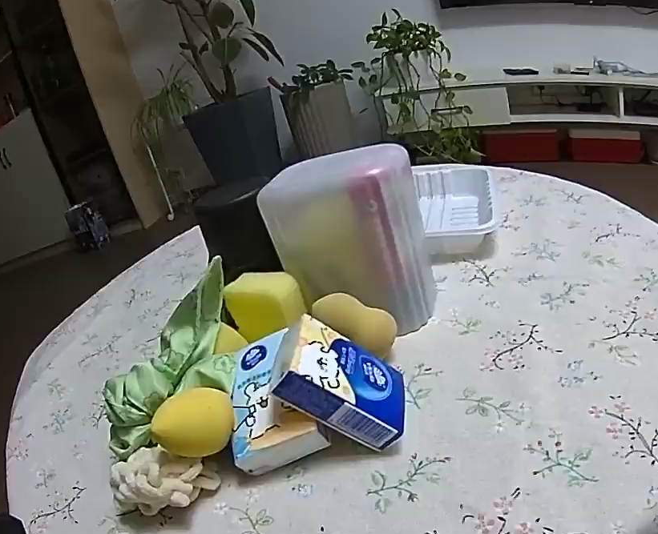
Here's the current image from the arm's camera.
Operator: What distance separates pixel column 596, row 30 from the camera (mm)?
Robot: 1819mm
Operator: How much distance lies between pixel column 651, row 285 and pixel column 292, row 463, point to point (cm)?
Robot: 30.3cm
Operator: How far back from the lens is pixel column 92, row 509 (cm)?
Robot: 26.7cm
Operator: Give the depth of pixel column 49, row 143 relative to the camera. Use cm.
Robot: 252.5cm
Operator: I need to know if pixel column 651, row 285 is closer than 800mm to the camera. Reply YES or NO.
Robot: YES
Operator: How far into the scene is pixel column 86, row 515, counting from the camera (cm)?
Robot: 26.4cm
